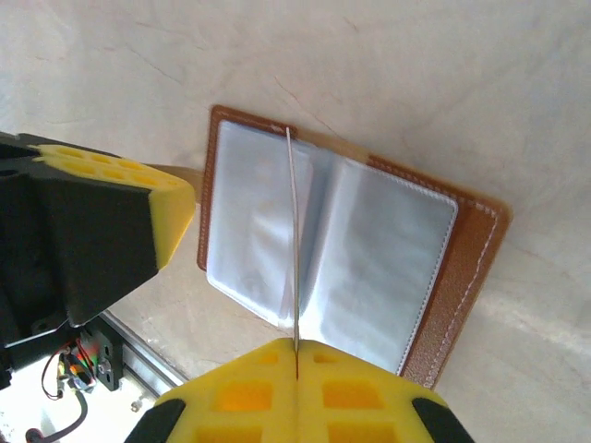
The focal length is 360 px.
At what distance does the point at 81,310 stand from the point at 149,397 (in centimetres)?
24.8

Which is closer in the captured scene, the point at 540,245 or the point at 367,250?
the point at 540,245

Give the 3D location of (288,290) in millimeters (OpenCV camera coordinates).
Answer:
(-1, 34, 183)

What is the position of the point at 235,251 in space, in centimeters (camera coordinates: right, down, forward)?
(-3.1, 1.6, 20.3)

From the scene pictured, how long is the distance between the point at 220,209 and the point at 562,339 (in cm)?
16.5

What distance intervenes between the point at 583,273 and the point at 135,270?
6.37 inches

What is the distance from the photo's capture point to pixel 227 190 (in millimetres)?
197

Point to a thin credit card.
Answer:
(295, 268)

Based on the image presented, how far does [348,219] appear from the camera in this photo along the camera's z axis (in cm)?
15.5

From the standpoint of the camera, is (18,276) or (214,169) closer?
(18,276)

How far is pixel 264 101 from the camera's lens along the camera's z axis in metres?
0.18

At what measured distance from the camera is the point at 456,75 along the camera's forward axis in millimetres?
130

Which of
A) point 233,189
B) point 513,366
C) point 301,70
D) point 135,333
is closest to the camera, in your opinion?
point 513,366

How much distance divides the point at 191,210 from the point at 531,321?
0.483ft

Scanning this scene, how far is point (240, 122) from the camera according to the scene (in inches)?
7.47

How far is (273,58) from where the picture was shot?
0.570 feet

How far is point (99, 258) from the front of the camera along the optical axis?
0.13 m

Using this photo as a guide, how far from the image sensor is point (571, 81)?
0.11 m
